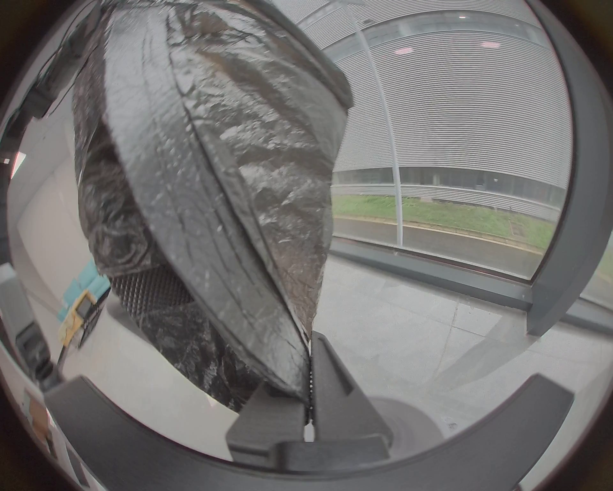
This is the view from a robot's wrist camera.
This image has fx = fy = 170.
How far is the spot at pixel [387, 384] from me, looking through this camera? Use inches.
approx. 12.5 in

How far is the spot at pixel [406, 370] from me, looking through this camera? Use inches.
approx. 12.8 in

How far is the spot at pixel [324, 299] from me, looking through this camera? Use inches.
approx. 24.2 in

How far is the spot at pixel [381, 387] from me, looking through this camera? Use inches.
approx. 12.5 in

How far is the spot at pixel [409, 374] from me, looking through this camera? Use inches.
approx. 12.4 in

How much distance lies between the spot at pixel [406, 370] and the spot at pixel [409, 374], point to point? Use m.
approx. 0.014 m

